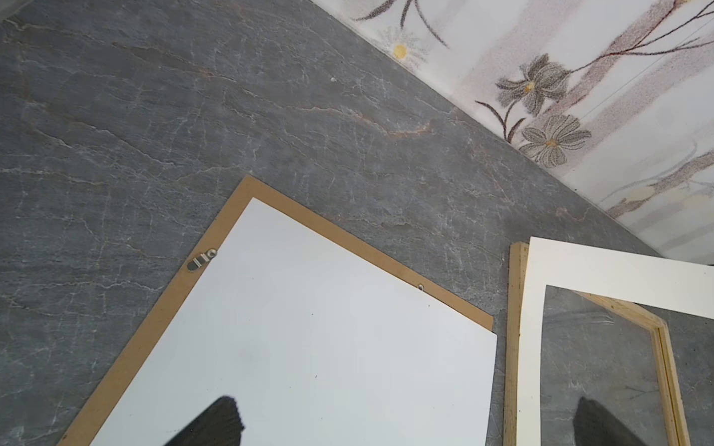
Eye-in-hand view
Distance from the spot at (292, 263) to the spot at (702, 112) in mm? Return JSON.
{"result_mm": 586}

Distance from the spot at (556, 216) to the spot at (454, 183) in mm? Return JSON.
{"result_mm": 203}

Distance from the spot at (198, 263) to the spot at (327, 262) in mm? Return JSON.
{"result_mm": 105}

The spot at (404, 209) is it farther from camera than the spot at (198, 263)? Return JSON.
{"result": true}

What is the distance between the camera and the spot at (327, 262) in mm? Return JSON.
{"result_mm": 326}

